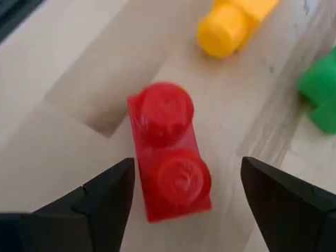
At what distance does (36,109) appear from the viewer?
0.423ft

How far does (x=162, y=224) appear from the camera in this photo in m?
0.119

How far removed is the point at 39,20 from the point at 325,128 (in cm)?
19.5

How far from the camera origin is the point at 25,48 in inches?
5.47

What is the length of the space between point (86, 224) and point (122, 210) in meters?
0.029

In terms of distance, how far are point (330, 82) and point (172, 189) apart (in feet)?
0.360

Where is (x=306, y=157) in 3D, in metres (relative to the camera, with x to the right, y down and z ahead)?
(0.085, 0.019, 0.139)

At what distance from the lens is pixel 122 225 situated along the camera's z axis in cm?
8.6

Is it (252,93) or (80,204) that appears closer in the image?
(80,204)

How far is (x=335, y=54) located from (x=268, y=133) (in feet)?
0.209

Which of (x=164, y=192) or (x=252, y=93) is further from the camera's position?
(x=252, y=93)

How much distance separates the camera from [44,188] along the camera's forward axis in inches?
4.63

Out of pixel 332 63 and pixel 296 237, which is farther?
pixel 332 63

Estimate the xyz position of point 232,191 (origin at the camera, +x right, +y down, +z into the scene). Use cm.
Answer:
(3.7, 3.7, 12.8)

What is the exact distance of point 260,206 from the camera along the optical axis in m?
0.088

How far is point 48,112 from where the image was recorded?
12.9 cm

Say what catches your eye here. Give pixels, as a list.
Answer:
- red brick [169, 151]

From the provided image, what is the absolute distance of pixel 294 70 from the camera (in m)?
0.156
